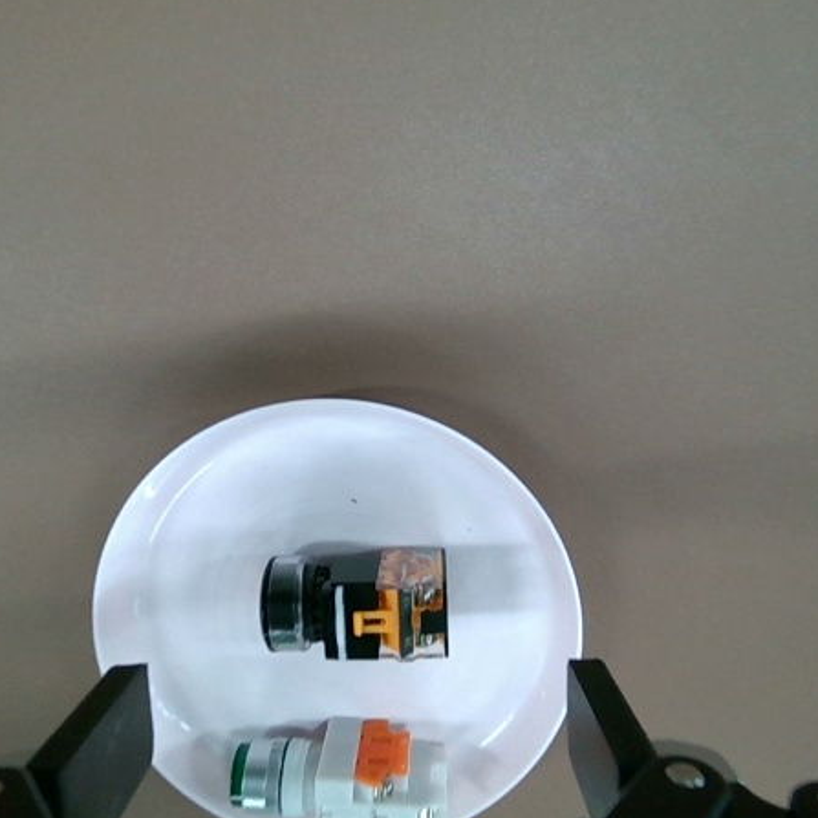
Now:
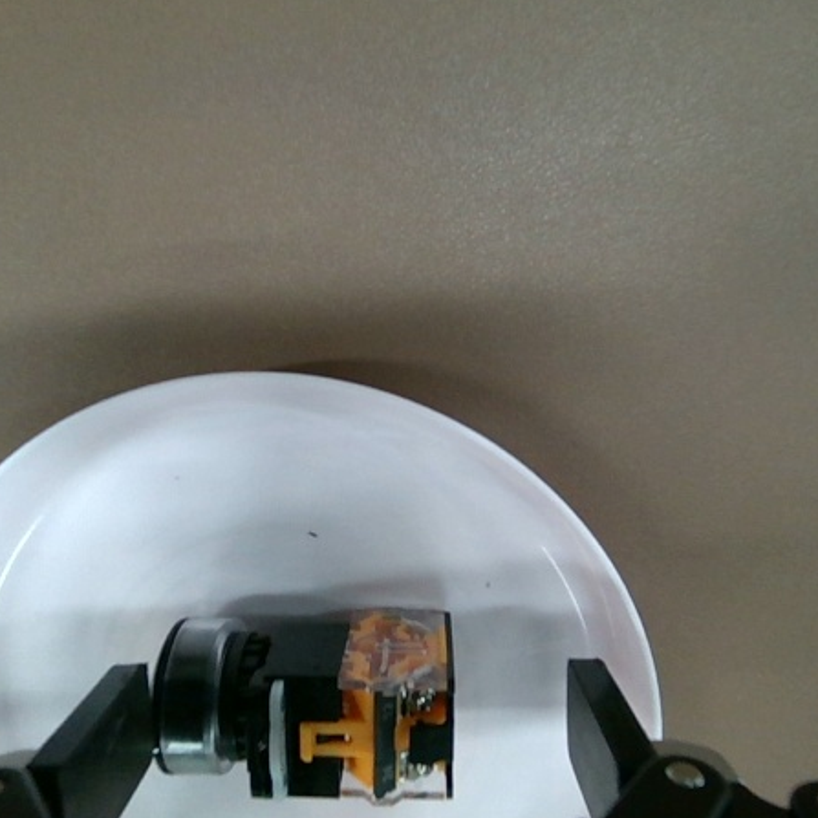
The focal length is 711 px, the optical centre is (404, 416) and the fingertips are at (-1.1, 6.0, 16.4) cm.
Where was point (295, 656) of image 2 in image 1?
[347, 574]
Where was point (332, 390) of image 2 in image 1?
[365, 408]
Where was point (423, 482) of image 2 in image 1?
[425, 464]
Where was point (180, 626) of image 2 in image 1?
[273, 561]
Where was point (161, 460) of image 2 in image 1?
[254, 456]
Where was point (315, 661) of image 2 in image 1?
[360, 576]
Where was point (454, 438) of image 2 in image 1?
[445, 436]
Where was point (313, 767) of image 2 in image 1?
[362, 640]
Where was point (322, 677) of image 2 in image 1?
[366, 582]
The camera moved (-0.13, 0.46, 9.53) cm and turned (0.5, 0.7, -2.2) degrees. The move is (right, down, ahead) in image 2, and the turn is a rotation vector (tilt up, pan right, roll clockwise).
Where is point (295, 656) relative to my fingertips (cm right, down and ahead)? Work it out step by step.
Same point in image 1: (347, 574)
Lens distortion: small
Corrected for the turn = (347, 574) rotated by (-0.5, -0.7, 2.2) degrees = (332, 578)
Shift in y = 578 − 656 = -78 px
Pixels from centre = 578 − 416 = 162 px
Depth = (focal length × move down − pixels from centre × move ahead) ÷ shift = (711 × 0.46 − 162 × 9.53) ÷ (-78) = (327.06 − 1543.86) ÷ (-78) = -1216.8 ÷ (-78) = 15.6 cm
Right of the camera = (x − centre x) × depth ÷ focal length = (295 − 404) × 15.6 ÷ 711 = -2.4 cm
Down from the camera = (y − centre y) × depth ÷ focal length = (656 − 416) × 15.6 ÷ 711 = 5.3 cm
Offset = (right, down, depth) − fingertips = (-2.4, 5.3, 15.6) − (-1.1, 6.0, 16.4) = (-1.3, -0.7, -0.8) cm
Between the fingers? yes
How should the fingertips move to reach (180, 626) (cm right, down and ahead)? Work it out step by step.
Same point in image 1: (273, 561)
Lens distortion: small
Corrected for the turn = (273, 561) rotated by (-0.5, -0.7, 2.2) degrees = (258, 562)
Shift in x = 258 − 180 = 78 px
Pixels from centre = 258 − 404 = -146 px
Depth = (focal length × move right − pixels from centre × move ahead) ÷ shift = (711 × (-0.13) − (-146) × 9.53) ÷ 78 = (-92.43 − (-1391.38)) ÷ 78 = 1298.95 ÷ 78 = 16.7 cm
Right of the camera = (x − centre x) × depth ÷ focal length = (180 − 404) × 16.7 ÷ 711 = -5.3 cm
Down from the camera = (y − centre y) × depth ÷ focal length = (626 − 416) × 16.7 ÷ 711 = 4.9 cm
Offset = (right, down, depth) − fingertips = (-5.3, 4.9, 16.7) − (-1.1, 6.0, 16.4) = (-4.2, -1.1, 0.3) cm
Between the fingers? maybe
